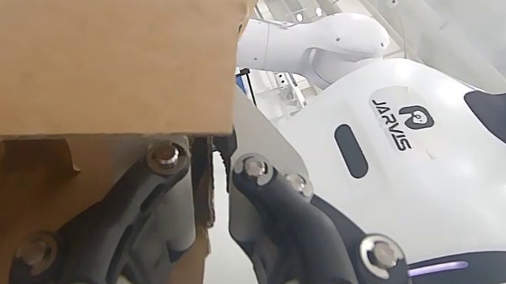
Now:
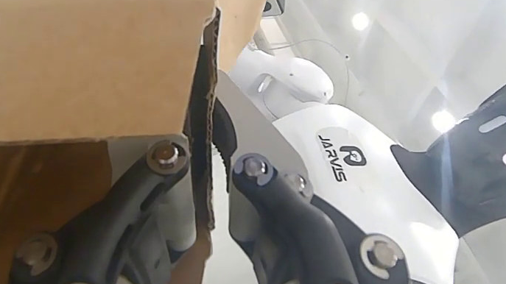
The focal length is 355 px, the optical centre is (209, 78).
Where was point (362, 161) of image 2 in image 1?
[427, 122]
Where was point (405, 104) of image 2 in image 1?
[496, 29]
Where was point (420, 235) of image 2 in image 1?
out of view
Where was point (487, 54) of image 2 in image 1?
out of view
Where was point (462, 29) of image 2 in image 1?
out of view
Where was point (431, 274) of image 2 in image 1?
out of view
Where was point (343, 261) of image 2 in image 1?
on the gripper
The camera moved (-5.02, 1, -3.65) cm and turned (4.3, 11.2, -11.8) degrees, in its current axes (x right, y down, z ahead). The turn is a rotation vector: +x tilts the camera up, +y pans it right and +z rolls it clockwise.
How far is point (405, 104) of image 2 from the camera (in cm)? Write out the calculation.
Same point in image 1: (496, 29)
Lens distortion: too large to triangulate
Depth ≈ 501.2 cm
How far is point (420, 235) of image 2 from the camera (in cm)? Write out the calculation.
Same point in image 1: out of view, so can't triangulate
Depth ≈ 41.4 cm
